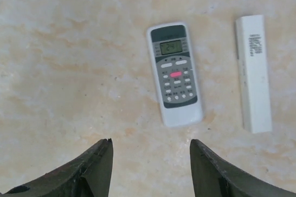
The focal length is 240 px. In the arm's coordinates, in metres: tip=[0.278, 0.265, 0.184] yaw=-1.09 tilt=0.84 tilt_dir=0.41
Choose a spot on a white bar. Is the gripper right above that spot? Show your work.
White bar: at (252, 73)
Going straight down, the gripper lands at: (142, 121)
Offset right in the image ≈ 0.141 m
Offset up in the image ≈ 0.064 m
Image right, in the arm's axes = (cos(yaw), sin(yaw)) = (cos(-1.09), sin(-1.09)) = (0.462, -0.887)
Image up, in the arm's axes = (-sin(yaw), cos(yaw)) = (0.887, 0.462)
Move = offset right * image right + offset up * image up = 0.141 * (0.462, -0.887) + 0.064 * (0.887, 0.462) = (0.122, -0.095) m
New position = tip + move = (0.278, 0.265) + (0.122, -0.095) = (0.400, 0.170) m
Length of the move = sqrt(0.122^2 + (-0.095)^2) = 0.155 m
Lined up (within 0.02 m)? 0.155 >= 0.02, so no
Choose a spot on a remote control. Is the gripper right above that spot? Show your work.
Remote control: at (175, 74)
Going straight down, the gripper lands at: (142, 121)
Offset right in the image ≈ 0.041 m
Offset up in the image ≈ 0.062 m
Image right, in the arm's axes = (cos(yaw), sin(yaw)) = (cos(-1.09), sin(-1.09)) = (0.462, -0.887)
Image up, in the arm's axes = (-sin(yaw), cos(yaw)) = (0.887, 0.462)
Move = offset right * image right + offset up * image up = 0.041 * (0.462, -0.887) + 0.062 * (0.887, 0.462) = (0.074, -0.008) m
New position = tip + move = (0.278, 0.265) + (0.074, -0.008) = (0.352, 0.257) m
Length of the move = sqrt(0.074^2 + (-0.008)^2) = 0.074 m
Lined up (within 0.02 m)? 0.074 >= 0.02, so no
